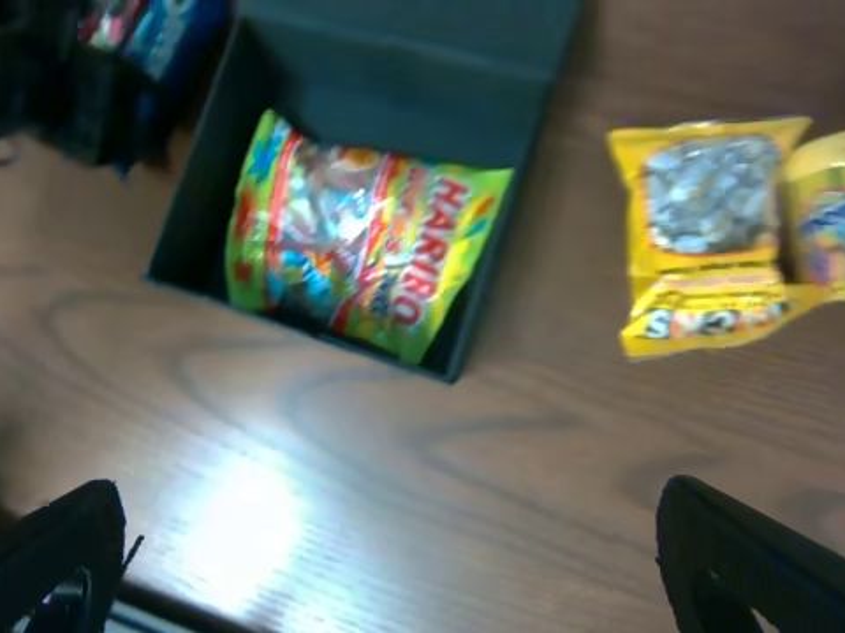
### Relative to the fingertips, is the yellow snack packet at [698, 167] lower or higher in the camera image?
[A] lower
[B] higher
[B] higher

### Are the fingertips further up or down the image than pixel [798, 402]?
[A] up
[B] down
[B] down

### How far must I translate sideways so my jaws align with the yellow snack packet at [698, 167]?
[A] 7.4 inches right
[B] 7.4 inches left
[A] 7.4 inches right

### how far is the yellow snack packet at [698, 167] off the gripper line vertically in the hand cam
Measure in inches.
0.4 inches up

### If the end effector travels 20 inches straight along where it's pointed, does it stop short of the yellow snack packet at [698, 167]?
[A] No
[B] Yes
[A] No

